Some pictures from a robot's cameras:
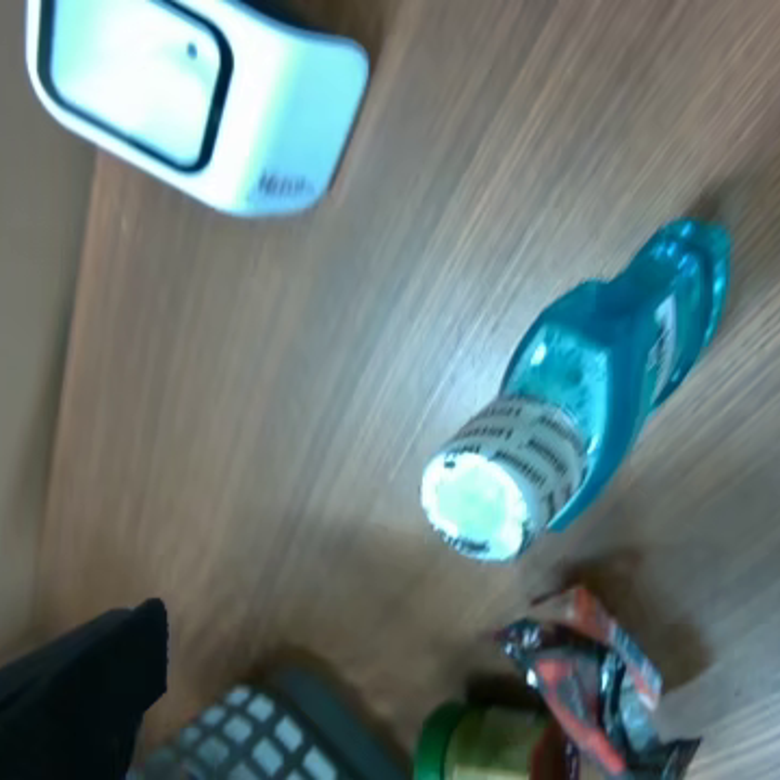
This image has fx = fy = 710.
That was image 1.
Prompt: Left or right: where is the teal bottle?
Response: right

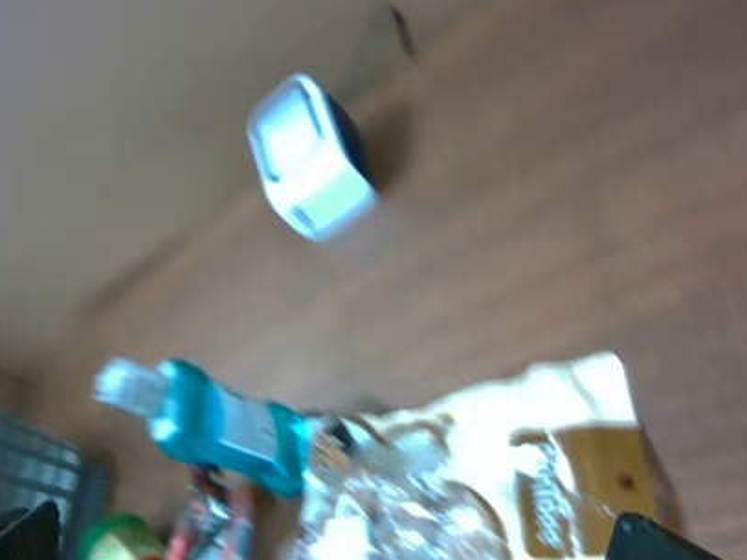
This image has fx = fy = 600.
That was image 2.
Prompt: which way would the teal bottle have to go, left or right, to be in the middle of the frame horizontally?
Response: right

